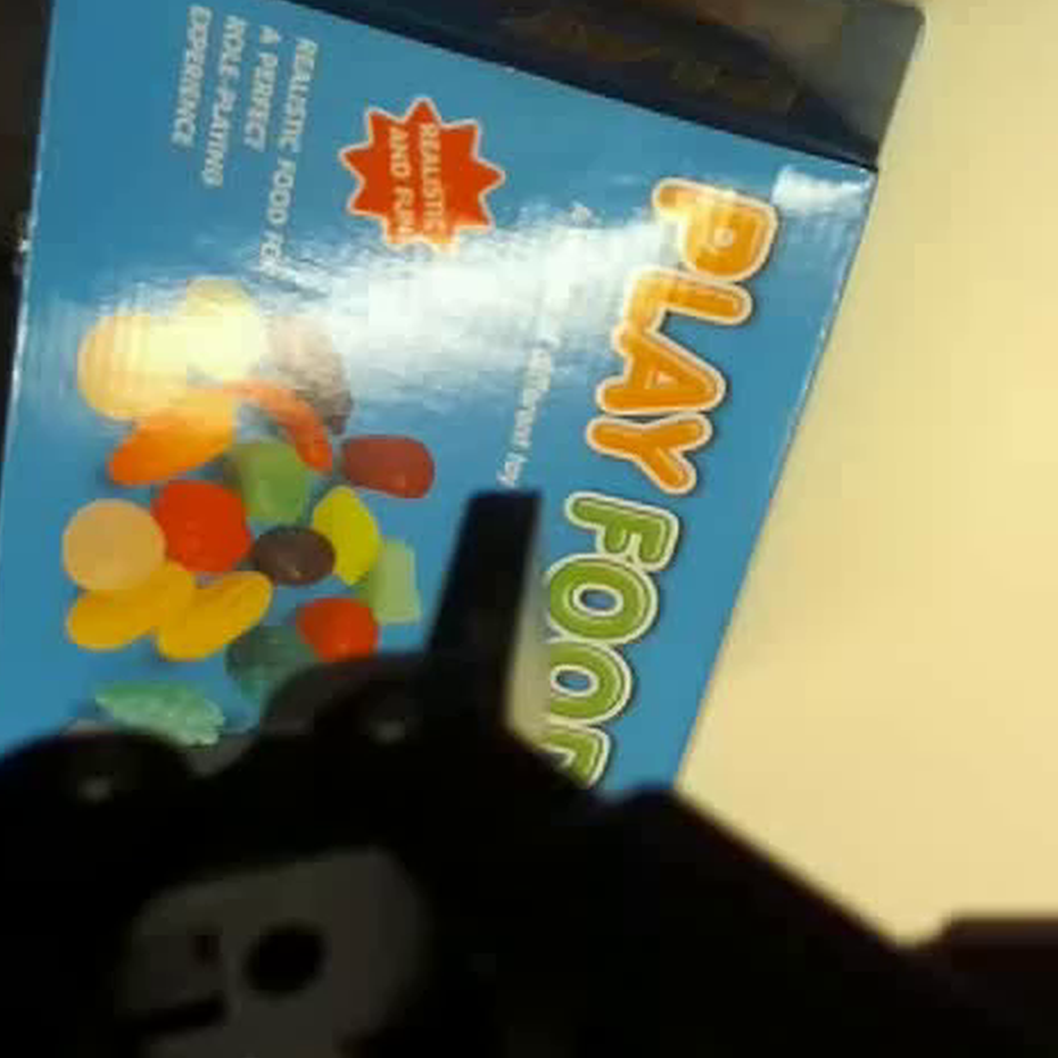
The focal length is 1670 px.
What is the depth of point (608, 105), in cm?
38.9
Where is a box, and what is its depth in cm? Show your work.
Position in the image: (463, 133)
Edges: (23, 295), (813, 370)
Apparent size = √((813 - 23)² + (370 - 295)²) = 794 px
Physical size ≈ 20.4 cm
Distance = focal length · physical size / apparent size = 1670 · 20.4 / 794 = 42.9 cm
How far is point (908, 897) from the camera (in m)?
0.672
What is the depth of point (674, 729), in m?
0.462
